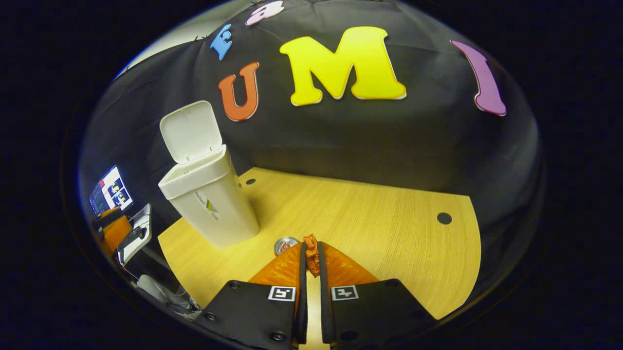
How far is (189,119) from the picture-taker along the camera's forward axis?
335mm

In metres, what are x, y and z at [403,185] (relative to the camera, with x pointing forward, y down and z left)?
(0.475, 0.023, -0.318)

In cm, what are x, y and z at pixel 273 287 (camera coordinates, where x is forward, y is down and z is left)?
(6.1, 6.4, 2.0)

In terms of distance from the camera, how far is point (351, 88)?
0.33 meters

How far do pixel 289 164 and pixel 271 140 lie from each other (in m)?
0.14

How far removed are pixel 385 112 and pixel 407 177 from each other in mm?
253

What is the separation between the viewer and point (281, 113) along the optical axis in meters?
0.49

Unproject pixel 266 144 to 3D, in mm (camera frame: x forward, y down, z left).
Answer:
(621, -170, 192)

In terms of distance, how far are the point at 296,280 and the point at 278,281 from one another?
1.1 cm

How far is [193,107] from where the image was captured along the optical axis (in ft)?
1.06

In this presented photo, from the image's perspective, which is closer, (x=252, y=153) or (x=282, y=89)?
(x=282, y=89)

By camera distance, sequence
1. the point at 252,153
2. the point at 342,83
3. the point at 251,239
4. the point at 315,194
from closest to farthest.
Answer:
the point at 342,83 → the point at 251,239 → the point at 315,194 → the point at 252,153

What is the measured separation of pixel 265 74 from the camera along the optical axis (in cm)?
41.9

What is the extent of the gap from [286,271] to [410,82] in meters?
0.45

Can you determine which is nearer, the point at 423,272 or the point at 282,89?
the point at 423,272

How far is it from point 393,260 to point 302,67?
63.0 centimetres

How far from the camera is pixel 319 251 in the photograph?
118mm

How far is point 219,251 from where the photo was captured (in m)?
0.37

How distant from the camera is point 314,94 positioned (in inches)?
15.40

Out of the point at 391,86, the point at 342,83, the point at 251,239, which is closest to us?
the point at 391,86

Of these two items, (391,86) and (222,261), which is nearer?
(391,86)

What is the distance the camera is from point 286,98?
444 mm

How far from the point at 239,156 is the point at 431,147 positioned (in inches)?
33.90
